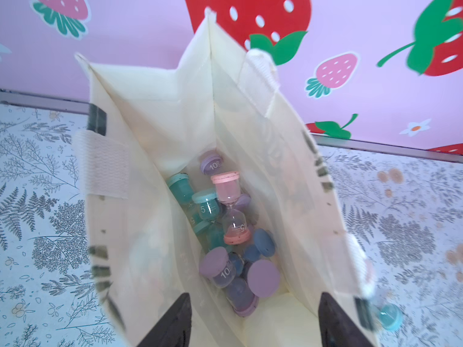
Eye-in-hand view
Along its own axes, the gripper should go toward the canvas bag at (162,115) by 3 inches to the left and 2 inches up.
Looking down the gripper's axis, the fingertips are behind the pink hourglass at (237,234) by 7 inches.
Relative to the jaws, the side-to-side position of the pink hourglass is 1 inch to the left.
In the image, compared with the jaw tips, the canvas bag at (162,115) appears higher.
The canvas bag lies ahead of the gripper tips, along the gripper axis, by 5 inches.
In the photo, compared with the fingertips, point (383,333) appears lower.
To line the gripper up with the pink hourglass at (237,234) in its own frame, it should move 1 inch to the left and 4 inches down.
